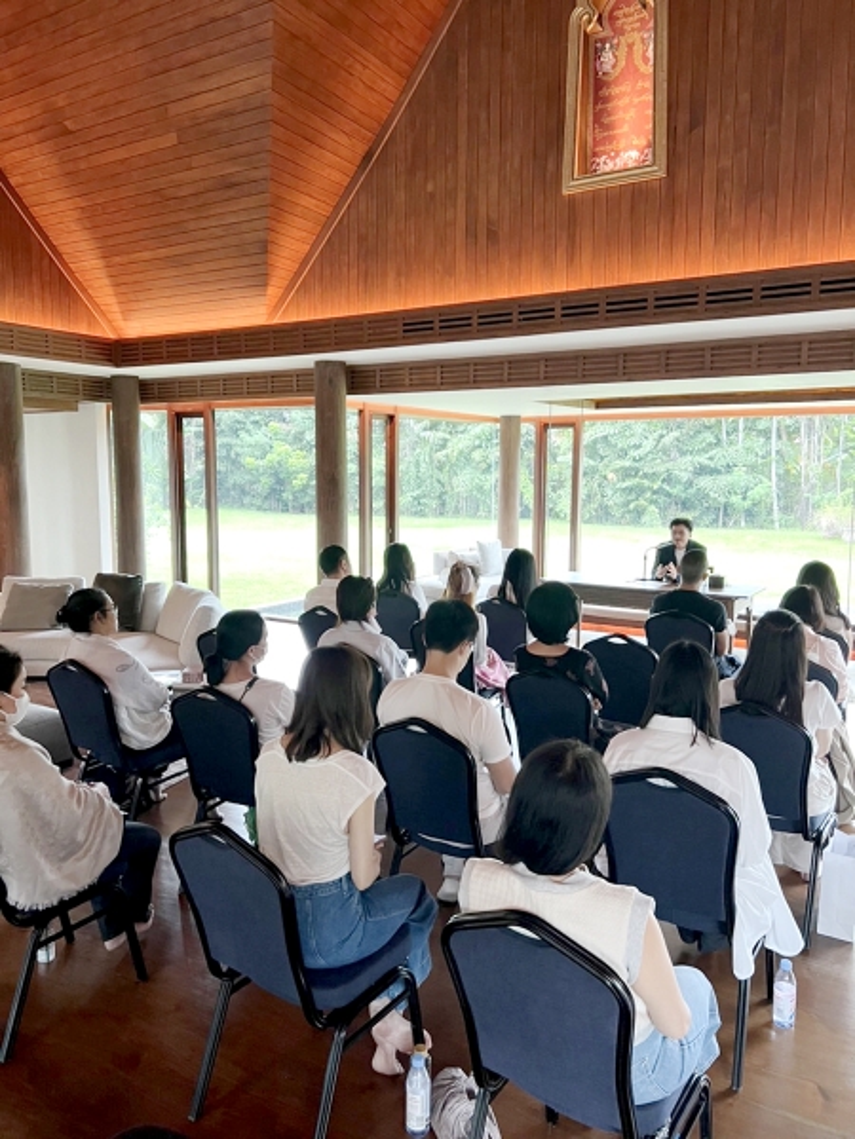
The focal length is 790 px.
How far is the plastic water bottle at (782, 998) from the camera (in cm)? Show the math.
Opposite edges: (786, 958), (782, 1029)
Real size ~ 21.4 cm
Apparent size = sqrt((786 - 782)**2 + (1029 - 958)**2) = 71 px
Distance = focal length * real size / apparent size = 790 * 21.4 / 71 = 238.1 cm
